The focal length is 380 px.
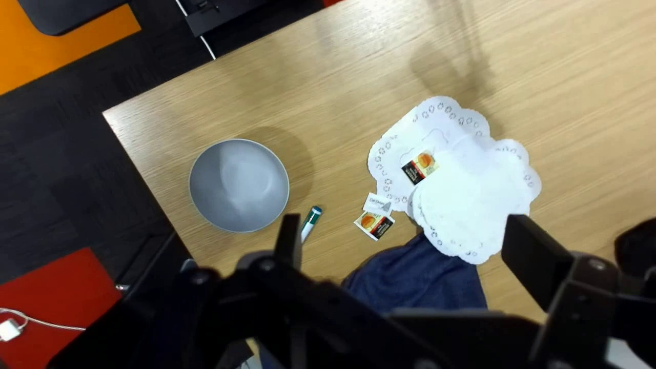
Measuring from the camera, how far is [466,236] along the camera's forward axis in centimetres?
79.0

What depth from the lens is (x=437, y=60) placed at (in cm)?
68.4

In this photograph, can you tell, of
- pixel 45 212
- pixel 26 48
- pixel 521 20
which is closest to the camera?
pixel 521 20

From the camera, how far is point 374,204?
0.75 m

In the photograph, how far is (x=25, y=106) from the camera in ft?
4.34

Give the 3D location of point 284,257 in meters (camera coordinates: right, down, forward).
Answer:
(-0.015, 0.023, 0.124)

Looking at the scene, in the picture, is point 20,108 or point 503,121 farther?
point 20,108

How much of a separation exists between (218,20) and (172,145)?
76.7cm

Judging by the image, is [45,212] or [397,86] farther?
[45,212]

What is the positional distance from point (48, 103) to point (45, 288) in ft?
2.39

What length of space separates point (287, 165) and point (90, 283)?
1254 mm

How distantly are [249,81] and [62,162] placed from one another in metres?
1.11

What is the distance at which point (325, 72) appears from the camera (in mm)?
669

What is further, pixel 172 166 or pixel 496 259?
pixel 496 259

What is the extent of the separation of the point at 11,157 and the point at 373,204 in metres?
1.39

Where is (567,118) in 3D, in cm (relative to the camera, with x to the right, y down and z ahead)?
(46.3, -13.4, 73.9)

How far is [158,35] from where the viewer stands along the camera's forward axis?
51.43 inches

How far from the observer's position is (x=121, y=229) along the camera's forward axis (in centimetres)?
147.5

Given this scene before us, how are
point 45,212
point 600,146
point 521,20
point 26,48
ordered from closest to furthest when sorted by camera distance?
point 521,20
point 600,146
point 26,48
point 45,212

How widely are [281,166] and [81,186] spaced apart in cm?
114.7

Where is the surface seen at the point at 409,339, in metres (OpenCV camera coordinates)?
(0.016, 0.031, 0.076)

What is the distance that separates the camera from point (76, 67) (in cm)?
130.6

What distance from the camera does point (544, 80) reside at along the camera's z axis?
2.339 feet
